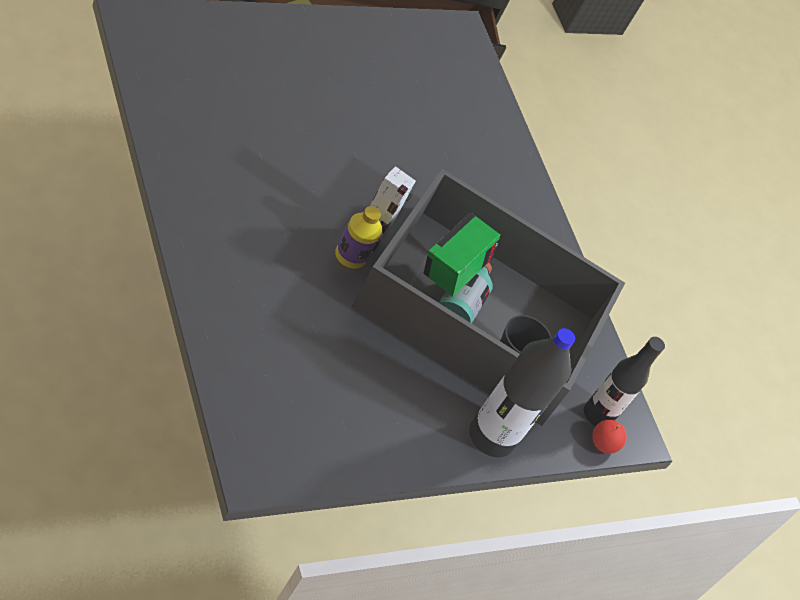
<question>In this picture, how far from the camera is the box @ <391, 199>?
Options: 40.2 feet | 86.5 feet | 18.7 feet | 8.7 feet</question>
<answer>8.7 feet</answer>
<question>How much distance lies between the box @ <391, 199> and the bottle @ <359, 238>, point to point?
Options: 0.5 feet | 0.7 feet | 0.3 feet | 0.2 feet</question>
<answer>0.3 feet</answer>
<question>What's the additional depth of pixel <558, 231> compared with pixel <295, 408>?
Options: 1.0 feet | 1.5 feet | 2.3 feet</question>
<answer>1.5 feet</answer>
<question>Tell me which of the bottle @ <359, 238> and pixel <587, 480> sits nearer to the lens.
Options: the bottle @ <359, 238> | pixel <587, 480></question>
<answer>the bottle @ <359, 238></answer>
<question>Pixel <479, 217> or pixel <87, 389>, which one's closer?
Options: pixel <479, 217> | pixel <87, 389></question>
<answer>pixel <479, 217></answer>
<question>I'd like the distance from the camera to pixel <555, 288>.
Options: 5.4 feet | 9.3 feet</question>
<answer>9.3 feet</answer>
